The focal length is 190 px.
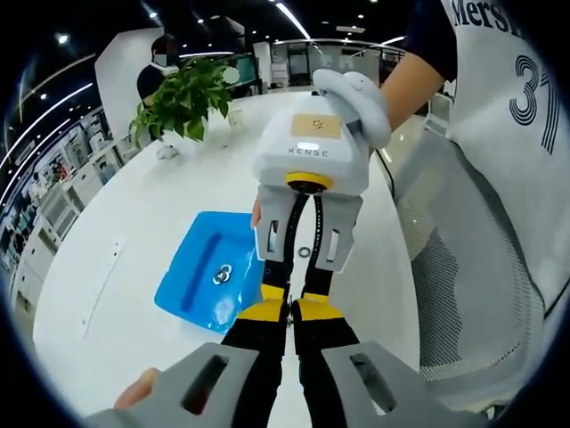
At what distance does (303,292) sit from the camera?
148mm

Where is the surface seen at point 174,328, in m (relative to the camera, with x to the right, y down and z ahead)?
(-0.165, 0.163, 0.198)

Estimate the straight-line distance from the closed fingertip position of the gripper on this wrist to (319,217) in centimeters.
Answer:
7.1

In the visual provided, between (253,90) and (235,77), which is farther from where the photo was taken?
(253,90)

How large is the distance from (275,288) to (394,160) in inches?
95.31

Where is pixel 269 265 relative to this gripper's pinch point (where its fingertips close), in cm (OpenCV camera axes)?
(-2.0, -1.6, 4.1)

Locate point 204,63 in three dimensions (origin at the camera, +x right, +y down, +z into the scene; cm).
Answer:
(-27.4, -49.1, 41.7)

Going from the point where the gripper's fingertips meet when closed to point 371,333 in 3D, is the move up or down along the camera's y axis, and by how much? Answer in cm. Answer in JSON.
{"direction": "down", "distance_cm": 8.7}

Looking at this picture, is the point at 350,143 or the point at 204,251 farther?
the point at 204,251

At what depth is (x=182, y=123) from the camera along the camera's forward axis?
458 mm

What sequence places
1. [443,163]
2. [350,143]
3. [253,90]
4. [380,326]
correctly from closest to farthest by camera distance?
1. [350,143]
2. [380,326]
3. [443,163]
4. [253,90]

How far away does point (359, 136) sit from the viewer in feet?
0.337

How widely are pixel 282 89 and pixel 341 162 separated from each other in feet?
21.116

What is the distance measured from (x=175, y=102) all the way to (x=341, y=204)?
1.753 feet

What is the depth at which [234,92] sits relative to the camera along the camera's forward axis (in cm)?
156.6

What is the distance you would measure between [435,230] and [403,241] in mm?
68

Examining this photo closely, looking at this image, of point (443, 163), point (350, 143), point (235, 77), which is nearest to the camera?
point (350, 143)

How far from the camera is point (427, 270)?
0.247m

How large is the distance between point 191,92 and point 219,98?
0.103 m

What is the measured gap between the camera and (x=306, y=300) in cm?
11.0

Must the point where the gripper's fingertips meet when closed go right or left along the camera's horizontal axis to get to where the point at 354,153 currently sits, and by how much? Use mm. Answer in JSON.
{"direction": "right", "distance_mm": 30}

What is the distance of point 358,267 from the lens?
0.254 meters

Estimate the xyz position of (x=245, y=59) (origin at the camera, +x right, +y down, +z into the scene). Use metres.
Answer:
(-0.395, -1.419, 1.246)

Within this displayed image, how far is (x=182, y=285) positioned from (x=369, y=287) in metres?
0.265

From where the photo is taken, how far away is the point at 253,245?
0.295 metres

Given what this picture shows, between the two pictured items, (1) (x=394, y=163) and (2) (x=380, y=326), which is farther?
(1) (x=394, y=163)

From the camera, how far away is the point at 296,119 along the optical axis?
9.0 centimetres
